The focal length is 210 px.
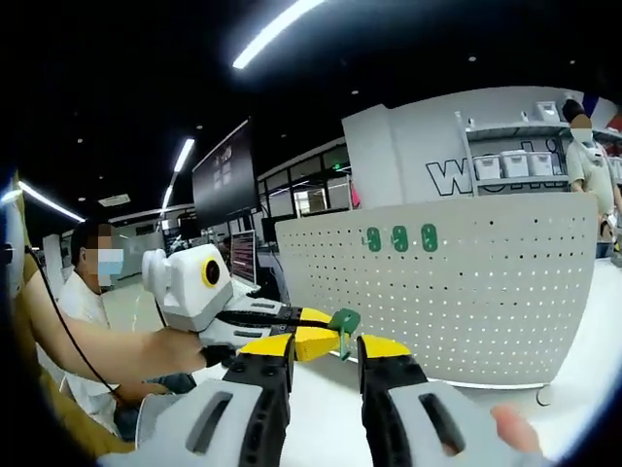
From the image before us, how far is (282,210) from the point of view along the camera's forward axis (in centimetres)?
518.2

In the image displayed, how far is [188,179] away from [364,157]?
4.118 meters

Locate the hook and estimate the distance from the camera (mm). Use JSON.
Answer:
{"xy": [344, 324], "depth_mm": 161}

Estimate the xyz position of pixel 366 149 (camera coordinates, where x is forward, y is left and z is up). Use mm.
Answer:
(2718, -638, 1303)

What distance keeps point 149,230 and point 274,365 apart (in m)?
6.859

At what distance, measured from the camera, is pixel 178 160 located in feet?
8.566

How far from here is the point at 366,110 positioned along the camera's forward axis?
2571 mm

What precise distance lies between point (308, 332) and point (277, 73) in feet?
8.210

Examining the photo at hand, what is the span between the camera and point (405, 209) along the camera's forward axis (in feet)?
1.013

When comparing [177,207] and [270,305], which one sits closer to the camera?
[270,305]

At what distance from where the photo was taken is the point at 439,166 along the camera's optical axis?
7.472ft

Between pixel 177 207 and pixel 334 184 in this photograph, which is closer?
pixel 334 184

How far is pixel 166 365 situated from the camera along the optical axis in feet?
0.453

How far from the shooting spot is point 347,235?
0.397m

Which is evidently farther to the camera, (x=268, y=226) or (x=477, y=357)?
(x=268, y=226)

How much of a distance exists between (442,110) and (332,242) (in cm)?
287.3

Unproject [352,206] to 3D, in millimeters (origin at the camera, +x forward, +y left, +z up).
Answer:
(2848, -417, 464)

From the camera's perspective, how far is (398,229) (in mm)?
324

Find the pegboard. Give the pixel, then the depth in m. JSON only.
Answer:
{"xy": [466, 292], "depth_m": 0.260}
